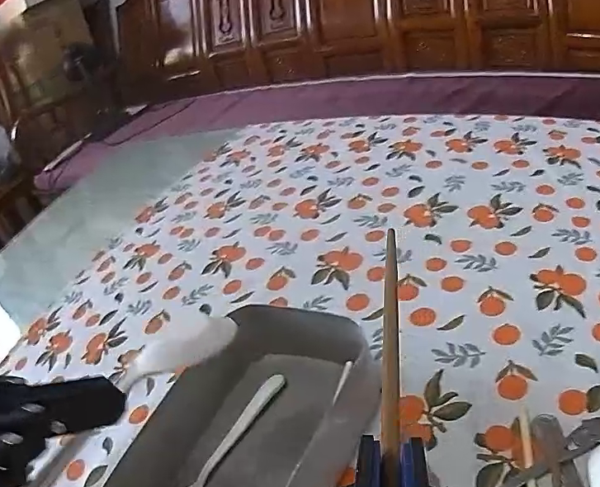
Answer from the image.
[INFO] farther item, pixel (x=401, y=113) vs pixel (x=427, y=356): Pixel (x=401, y=113).
[INFO] sensor-to-pixel (x=512, y=258) distance: 42.5 cm.
[INFO] sensor-to-pixel (x=255, y=99) distance: 150.8 cm.
